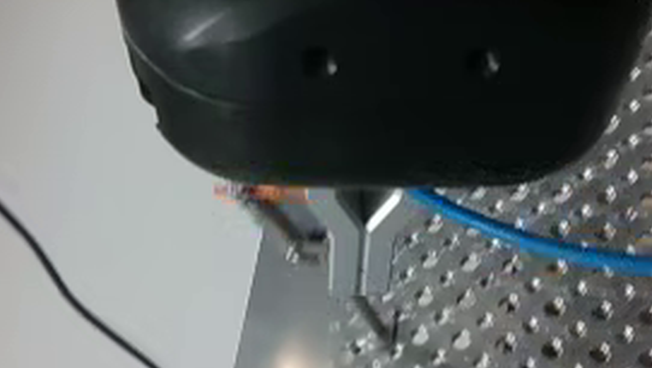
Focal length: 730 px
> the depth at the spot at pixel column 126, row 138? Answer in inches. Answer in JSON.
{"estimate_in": 51.1}
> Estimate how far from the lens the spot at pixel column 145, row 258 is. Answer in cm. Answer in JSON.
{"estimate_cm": 117.2}
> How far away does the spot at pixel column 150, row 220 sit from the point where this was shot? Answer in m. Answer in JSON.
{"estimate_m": 1.206}
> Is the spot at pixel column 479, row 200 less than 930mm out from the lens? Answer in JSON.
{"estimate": true}
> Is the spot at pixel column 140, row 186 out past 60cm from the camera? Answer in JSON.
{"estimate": true}
